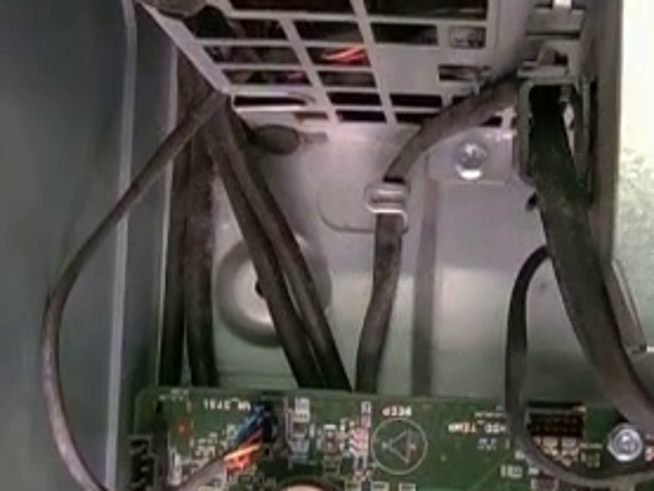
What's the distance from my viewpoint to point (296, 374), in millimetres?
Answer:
222 mm
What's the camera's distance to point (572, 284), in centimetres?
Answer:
13.4 cm
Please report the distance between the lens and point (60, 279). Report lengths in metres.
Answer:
0.186 m
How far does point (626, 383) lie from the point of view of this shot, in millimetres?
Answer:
139 mm
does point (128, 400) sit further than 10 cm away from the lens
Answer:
yes
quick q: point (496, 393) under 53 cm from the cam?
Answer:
yes
